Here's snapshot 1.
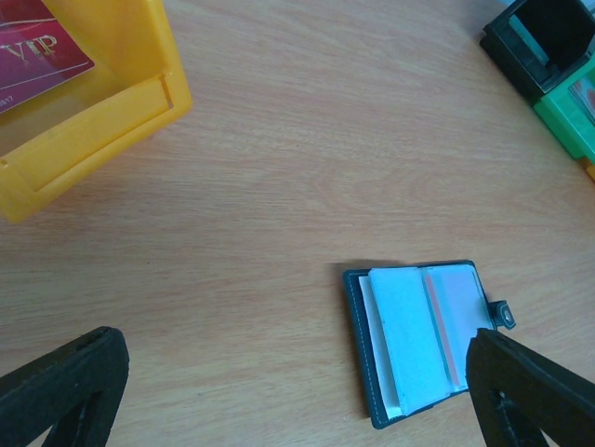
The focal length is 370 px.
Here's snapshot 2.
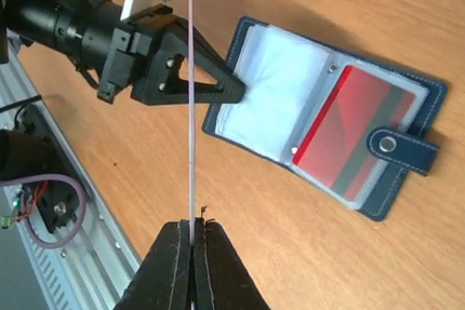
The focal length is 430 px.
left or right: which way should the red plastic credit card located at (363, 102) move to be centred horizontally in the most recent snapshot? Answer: left
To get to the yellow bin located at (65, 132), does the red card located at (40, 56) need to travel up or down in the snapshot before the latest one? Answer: down
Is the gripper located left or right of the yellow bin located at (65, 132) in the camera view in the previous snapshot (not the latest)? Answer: right
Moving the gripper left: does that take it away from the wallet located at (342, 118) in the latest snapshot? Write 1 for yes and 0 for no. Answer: 1
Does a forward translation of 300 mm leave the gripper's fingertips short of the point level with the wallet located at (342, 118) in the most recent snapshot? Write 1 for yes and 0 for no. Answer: 0
